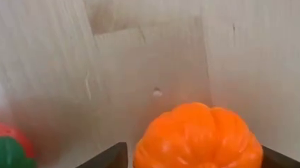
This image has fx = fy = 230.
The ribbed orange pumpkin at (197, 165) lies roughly 2.4 centimeters from the fingertips.
